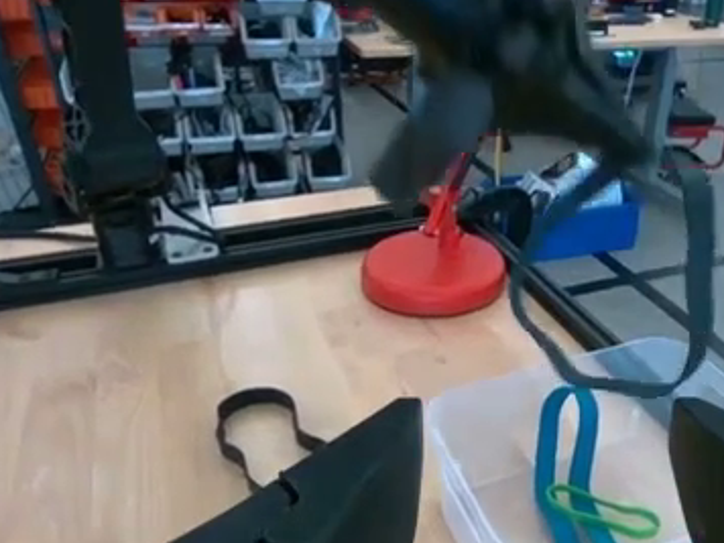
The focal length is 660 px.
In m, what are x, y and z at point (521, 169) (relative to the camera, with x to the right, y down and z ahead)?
(0.807, -0.513, 3.257)

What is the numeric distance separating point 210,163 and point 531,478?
2.08 meters

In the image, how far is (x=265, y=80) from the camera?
2.27 meters

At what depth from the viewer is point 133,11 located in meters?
2.17

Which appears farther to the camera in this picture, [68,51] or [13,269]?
[13,269]

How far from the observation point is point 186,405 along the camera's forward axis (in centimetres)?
53.3

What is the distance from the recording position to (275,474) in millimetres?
458

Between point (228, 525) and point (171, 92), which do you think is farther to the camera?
point (171, 92)

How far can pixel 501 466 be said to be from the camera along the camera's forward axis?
43.9cm

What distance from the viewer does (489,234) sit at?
0.72 meters

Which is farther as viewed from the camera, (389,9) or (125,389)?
(125,389)

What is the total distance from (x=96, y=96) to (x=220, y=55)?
66.50 inches

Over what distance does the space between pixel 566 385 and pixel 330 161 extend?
6.939ft

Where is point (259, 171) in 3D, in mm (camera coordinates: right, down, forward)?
(-346, -346, 2431)

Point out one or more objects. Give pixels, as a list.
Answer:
- green band (576,497)

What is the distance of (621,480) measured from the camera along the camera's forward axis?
41.8 centimetres

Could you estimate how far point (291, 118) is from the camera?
2.34 metres

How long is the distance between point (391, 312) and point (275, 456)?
20.4cm
